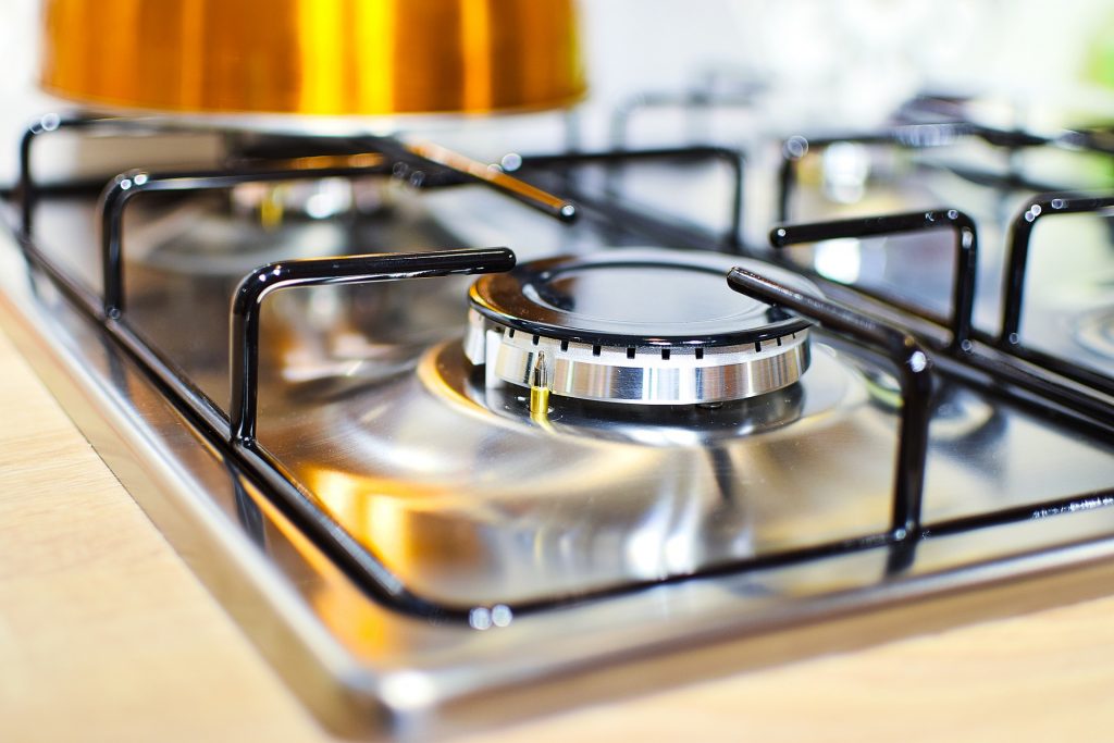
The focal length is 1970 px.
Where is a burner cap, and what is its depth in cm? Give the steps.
Pixel: (636, 329)
Endpoints: (472, 322), (806, 338)
Span in the image = √((806 - 472)² + (338 - 322)²) = 334 px
Actual span ≈ 7.1 cm
Depth = focal length × actual span / span in the image = 1970 × 7.1 / 334 = 41.9 cm
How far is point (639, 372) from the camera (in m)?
0.406
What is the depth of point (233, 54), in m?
0.403
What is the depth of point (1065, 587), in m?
0.358
